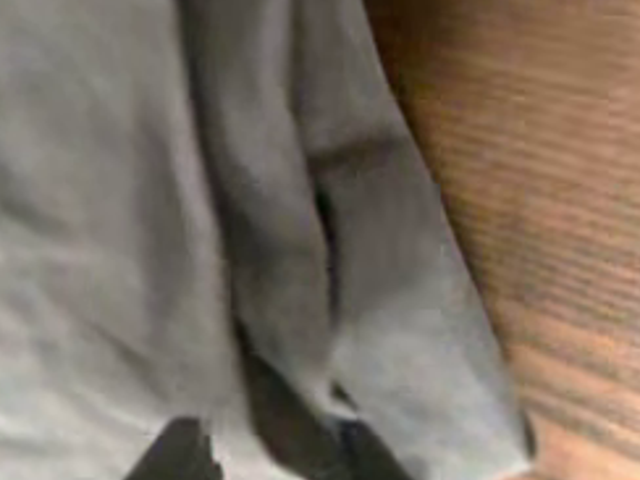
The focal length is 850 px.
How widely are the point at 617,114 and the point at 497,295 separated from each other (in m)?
0.032

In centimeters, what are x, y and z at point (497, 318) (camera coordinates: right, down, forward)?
(2.6, 1.1, 13.1)

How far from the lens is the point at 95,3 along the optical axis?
0.129 meters

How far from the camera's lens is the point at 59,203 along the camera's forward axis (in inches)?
5.79

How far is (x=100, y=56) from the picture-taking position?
0.433 ft

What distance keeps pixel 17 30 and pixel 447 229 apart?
0.254 feet

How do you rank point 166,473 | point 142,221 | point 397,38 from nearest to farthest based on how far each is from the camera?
point 166,473, point 397,38, point 142,221

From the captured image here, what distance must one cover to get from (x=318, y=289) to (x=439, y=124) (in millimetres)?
32

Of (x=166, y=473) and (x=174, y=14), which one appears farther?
(x=174, y=14)

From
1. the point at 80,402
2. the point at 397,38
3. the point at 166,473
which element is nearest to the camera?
the point at 166,473

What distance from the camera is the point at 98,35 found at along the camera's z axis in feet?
0.429

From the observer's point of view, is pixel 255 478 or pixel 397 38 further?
pixel 255 478

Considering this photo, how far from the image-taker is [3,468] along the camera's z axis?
0.179 meters

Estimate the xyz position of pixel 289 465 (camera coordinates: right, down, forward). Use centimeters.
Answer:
(-0.5, 3.7, 14.6)

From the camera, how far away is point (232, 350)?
5.60 inches

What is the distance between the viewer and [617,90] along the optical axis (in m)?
0.111

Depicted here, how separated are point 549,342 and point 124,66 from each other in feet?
0.252

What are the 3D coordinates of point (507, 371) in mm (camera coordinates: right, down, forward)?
(28, 19, 133)

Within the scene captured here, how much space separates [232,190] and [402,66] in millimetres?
32

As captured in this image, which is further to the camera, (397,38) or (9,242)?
(9,242)

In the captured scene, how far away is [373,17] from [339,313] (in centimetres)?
4.6

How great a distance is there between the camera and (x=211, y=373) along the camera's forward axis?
0.477 ft

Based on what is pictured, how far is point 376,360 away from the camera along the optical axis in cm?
13.8
